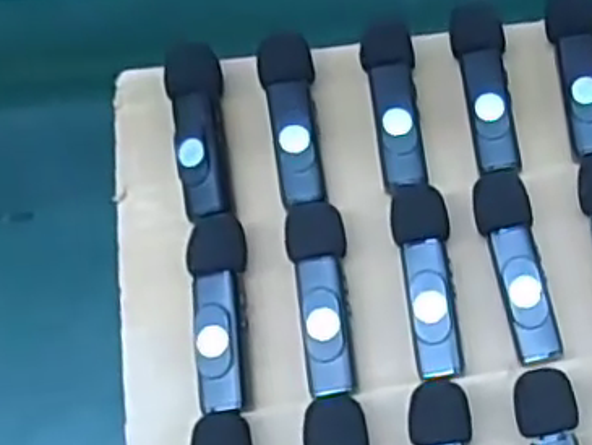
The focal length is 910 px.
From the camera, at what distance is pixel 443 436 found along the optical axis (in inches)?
11.10

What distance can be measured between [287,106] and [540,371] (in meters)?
0.127

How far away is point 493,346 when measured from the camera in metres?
0.298

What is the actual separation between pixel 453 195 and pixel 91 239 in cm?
14.1

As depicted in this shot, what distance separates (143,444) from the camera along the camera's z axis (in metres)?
0.312

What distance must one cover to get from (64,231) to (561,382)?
19.7 centimetres

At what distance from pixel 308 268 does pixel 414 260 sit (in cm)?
3.5

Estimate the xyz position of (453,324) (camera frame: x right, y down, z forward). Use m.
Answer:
(0.051, 0.033, 0.291)

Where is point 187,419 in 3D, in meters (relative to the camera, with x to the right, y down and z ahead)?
(-0.032, 0.063, 0.302)

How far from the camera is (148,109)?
34.5 cm

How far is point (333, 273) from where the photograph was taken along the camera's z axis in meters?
0.306

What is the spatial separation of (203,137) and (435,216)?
0.273 ft

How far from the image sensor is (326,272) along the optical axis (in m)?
0.307

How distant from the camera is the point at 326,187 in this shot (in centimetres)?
32.3

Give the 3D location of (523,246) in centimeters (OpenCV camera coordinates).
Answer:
(7.5, 0.8, 29.4)

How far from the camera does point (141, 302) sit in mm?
327

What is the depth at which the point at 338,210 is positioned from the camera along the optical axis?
31.8 cm
